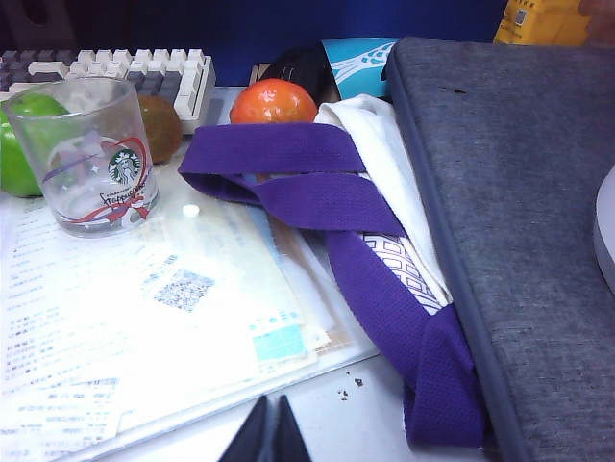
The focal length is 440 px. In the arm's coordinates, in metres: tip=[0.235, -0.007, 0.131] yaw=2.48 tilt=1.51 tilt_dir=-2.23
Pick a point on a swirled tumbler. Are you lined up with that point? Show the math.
Swirled tumbler: at (90, 153)
Spot straight below the gripper: below the picture
Gap right in the picture ≈ -0.134 m
Gap up in the picture ≈ 0.191 m
Picture right, in the arm's axes = (cos(yaw), sin(yaw)) = (cos(2.48), sin(2.48)) = (-0.789, 0.614)
Picture up, in the arm's axes = (-sin(yaw), cos(yaw)) = (-0.614, -0.789)
Move = gap right * picture right + gap up * picture up = -0.134 * (-0.789, 0.614) + 0.191 * (-0.614, -0.789) = (-0.012, -0.233) m
Goal = tip + move = (0.235, -0.007) + (-0.012, -0.233) = (0.223, -0.240) m
Length of the move = sqrt((-0.012)^2 + (-0.233)^2) = 0.233 m
Lined up (within 0.02 m)? 0.233 >= 0.02, so no
